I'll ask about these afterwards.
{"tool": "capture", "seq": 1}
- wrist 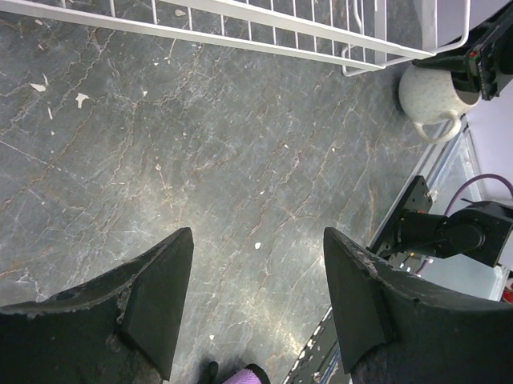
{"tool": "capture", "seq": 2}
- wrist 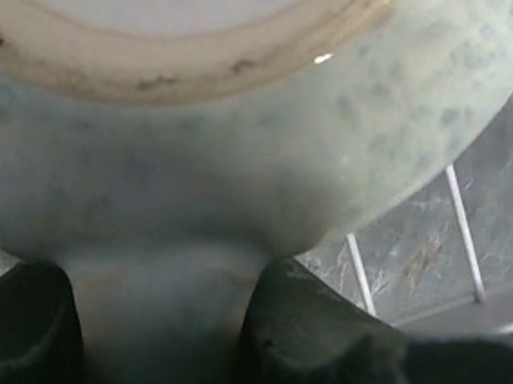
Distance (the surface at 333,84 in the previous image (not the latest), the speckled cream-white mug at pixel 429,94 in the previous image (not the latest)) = 5.7 in
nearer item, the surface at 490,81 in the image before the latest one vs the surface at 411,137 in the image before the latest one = the surface at 490,81 in the image before the latest one
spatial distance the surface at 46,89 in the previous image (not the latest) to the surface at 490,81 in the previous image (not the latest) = 17.8 in
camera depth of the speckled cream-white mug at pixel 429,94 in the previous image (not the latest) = 16.6 in
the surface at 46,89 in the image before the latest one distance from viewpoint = 8.2 in
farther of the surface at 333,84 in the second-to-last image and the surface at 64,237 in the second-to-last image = the surface at 333,84 in the second-to-last image
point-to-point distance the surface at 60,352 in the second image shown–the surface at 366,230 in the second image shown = 6.5 in
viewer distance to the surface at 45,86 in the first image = 8.2 in
